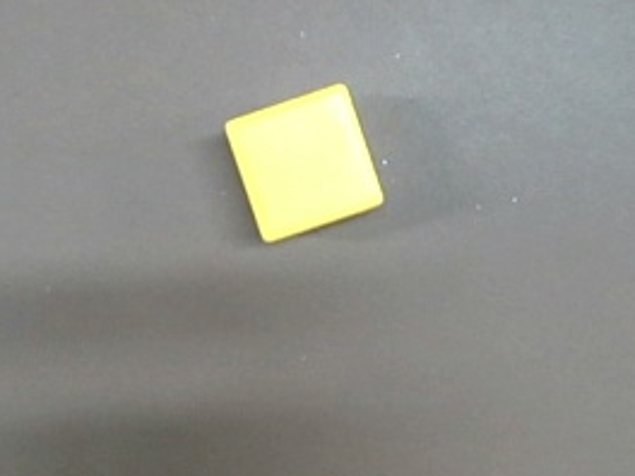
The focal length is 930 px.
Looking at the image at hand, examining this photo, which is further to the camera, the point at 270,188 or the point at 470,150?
the point at 470,150

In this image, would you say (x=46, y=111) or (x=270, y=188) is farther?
(x=46, y=111)

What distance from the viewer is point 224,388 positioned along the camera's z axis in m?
0.413

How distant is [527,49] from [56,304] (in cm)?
23.4

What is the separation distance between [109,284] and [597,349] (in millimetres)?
216

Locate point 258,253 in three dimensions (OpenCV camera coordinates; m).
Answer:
(-0.026, 0.007, 0.409)

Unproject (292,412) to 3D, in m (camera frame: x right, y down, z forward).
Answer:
(-0.011, 0.077, 0.413)

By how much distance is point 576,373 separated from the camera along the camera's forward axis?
40.8 centimetres

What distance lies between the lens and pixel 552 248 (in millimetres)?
404

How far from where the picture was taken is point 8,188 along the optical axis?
1.346 feet

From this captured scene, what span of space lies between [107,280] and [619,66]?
242mm

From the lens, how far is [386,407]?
0.411m

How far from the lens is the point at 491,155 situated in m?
0.402

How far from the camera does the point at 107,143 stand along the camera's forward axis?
1.336 ft

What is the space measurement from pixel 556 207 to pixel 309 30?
0.434ft

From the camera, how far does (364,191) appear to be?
366mm

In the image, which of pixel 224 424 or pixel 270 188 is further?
pixel 224 424

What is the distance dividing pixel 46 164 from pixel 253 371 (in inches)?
5.06

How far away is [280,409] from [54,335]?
0.345 ft

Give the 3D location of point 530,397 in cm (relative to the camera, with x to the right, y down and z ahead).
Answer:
(9.3, 7.0, 40.9)

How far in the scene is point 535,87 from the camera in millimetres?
399
